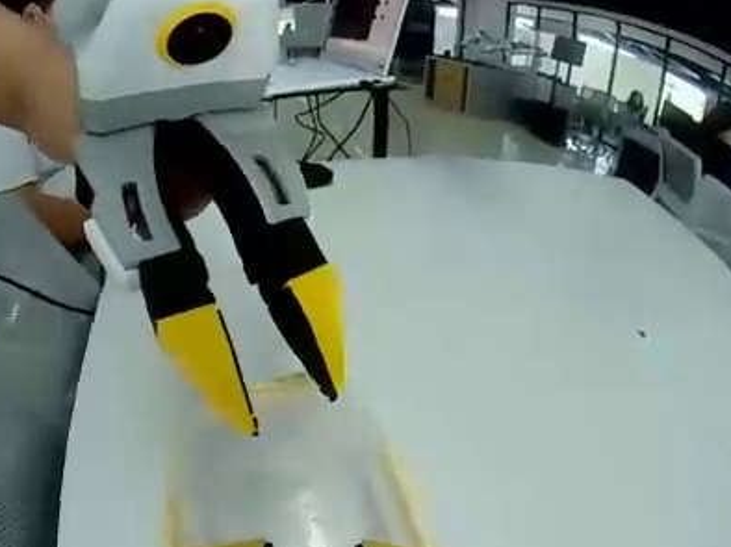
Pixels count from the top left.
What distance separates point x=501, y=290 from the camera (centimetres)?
40.9
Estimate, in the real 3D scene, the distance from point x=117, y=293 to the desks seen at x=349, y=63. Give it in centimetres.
65.0
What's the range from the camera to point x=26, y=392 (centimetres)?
23.0
